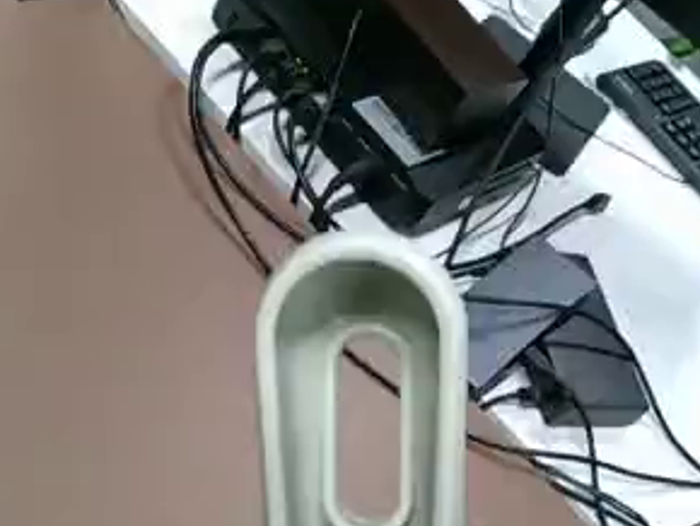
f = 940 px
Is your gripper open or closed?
Can't tell; no jaws are clearly visible
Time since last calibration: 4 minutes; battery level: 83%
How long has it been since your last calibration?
4 minutes
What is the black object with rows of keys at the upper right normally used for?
Typing on a computer
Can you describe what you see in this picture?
A pale, rounded object with a long slot is in the foreground, with a white desk behind it holding dark electronic equipment, tangled black cables and part of a black keyboard.
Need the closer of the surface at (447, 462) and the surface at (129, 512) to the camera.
surface at (447, 462)
